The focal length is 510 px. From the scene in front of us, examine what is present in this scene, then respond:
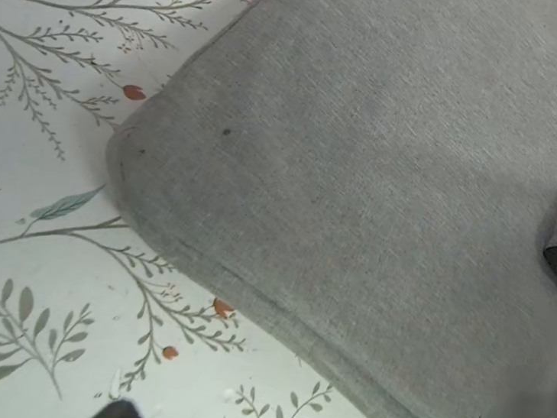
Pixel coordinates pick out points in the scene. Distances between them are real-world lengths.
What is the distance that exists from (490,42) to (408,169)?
0.138m

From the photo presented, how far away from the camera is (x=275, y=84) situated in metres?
0.252

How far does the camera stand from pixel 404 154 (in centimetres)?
27.8

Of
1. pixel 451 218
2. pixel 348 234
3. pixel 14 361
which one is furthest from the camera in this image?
pixel 451 218

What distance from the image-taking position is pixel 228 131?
239 millimetres

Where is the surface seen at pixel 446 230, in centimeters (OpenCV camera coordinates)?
(9.5, 1.2, 28.1)

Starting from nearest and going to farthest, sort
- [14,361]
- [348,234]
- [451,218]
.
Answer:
[14,361], [348,234], [451,218]

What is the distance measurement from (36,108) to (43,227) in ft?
0.156

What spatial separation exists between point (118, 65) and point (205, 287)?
10.8cm

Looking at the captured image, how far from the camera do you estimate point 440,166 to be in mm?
290

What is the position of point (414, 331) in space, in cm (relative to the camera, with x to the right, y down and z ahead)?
(7.0, 5.8, 26.1)

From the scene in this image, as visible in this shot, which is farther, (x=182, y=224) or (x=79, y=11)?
(x=79, y=11)

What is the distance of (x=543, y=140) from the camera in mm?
341

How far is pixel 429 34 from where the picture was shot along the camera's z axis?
0.311 m

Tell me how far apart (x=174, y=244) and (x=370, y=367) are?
4.03 inches

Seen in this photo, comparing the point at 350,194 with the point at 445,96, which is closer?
the point at 350,194

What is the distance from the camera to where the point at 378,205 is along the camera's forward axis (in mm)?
263

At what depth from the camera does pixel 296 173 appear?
0.247 metres

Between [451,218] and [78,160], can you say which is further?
[451,218]

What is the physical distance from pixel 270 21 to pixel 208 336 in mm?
143

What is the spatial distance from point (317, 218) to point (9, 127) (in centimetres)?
13.0

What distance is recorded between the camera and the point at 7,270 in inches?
8.96

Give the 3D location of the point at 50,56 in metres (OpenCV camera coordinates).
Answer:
(-0.096, -0.064, 0.249)
